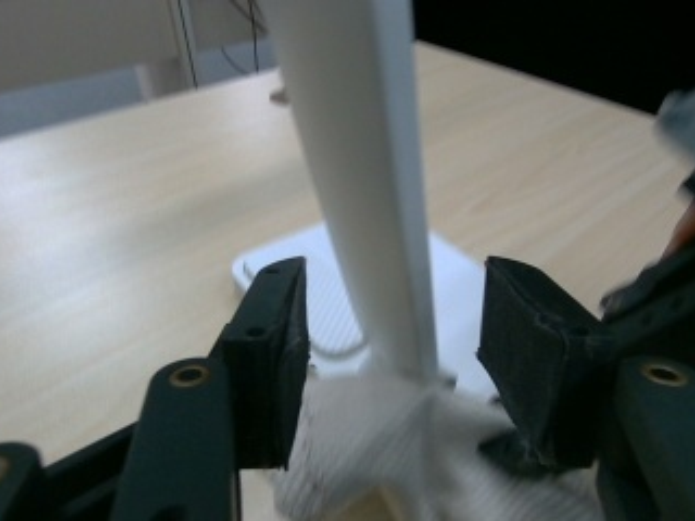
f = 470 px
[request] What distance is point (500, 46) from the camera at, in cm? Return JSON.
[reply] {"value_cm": 121.9}
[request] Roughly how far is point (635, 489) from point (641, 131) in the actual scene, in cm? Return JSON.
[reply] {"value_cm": 48.1}
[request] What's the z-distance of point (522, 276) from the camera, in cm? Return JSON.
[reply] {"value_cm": 9.1}
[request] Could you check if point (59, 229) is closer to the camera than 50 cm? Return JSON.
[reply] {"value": true}
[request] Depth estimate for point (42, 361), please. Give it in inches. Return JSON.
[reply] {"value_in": 9.6}
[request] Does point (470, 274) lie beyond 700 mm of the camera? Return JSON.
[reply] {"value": false}
